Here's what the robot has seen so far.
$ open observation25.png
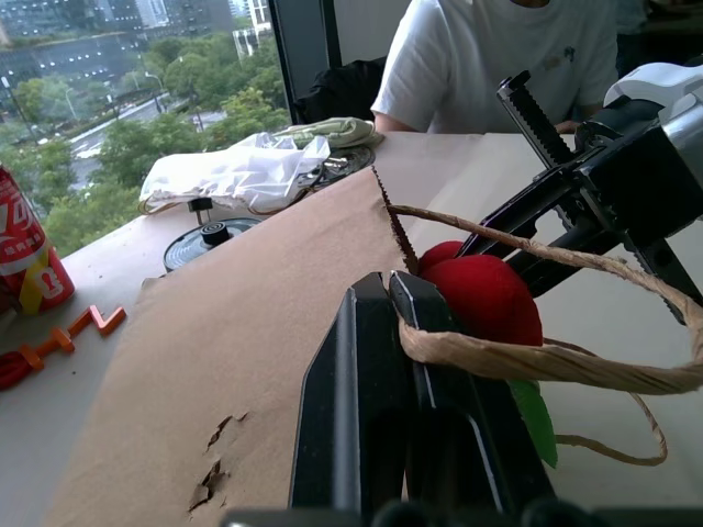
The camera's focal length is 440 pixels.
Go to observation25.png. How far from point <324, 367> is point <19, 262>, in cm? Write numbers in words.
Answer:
Forty-seven centimetres.
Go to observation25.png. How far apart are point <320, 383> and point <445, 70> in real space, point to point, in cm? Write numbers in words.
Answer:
Eighty-six centimetres.
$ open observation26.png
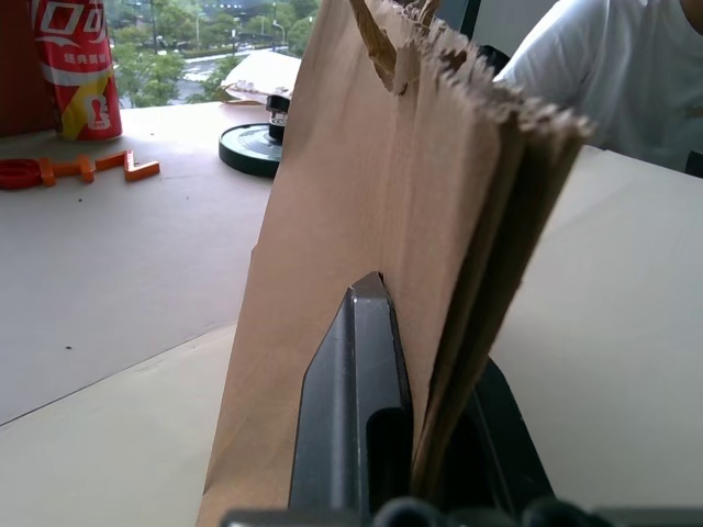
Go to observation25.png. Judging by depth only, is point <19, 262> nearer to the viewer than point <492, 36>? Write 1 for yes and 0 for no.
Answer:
1
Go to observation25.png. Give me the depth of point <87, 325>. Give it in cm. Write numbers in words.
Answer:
Forty centimetres.
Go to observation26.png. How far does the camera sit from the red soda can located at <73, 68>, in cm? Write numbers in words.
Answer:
Thirty-seven centimetres.
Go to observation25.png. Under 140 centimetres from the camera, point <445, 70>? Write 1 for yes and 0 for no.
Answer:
1
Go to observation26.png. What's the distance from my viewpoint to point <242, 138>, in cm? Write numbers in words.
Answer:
Forty-two centimetres.
